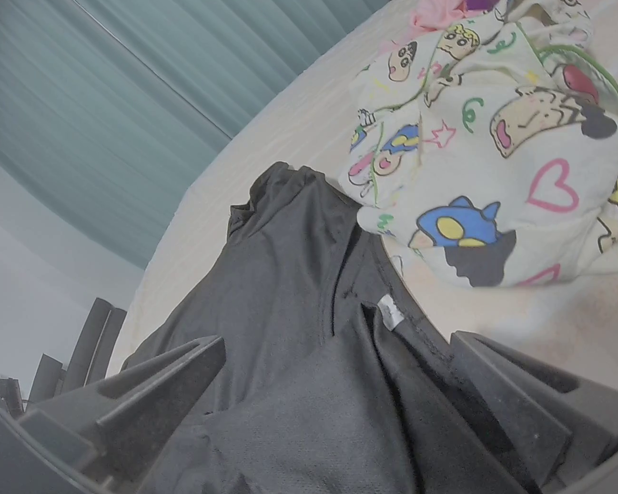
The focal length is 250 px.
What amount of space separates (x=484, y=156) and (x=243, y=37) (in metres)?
1.567

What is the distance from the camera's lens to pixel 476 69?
4.30 inches

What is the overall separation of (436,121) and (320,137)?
0.249 meters

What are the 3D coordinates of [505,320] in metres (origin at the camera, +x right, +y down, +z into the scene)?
(0.095, 0.039, 0.099)

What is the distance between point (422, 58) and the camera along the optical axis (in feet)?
0.552

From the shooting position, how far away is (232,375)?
0.210 metres

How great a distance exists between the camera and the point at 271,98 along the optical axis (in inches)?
53.31

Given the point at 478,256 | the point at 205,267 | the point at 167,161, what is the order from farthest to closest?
the point at 167,161 > the point at 205,267 > the point at 478,256

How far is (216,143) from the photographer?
1.523 meters

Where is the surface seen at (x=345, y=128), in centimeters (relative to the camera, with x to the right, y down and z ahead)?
(5.0, -16.5, 31.8)

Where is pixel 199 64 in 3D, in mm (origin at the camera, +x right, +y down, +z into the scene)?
(-670, -1042, 1158)

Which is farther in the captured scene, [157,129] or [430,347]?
[157,129]

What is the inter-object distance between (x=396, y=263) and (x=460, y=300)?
0.167ft

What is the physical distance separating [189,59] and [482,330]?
171.2 centimetres

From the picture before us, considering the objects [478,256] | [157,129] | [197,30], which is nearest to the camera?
[478,256]

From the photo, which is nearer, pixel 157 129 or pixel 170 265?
pixel 170 265

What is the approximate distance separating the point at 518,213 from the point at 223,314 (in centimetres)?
28.4

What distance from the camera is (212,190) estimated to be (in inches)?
30.17

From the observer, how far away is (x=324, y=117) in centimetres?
40.1

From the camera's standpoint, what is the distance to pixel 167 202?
5.981 feet

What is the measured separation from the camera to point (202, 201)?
77.6cm

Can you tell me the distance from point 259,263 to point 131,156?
1872 millimetres

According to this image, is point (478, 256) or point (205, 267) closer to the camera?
point (478, 256)
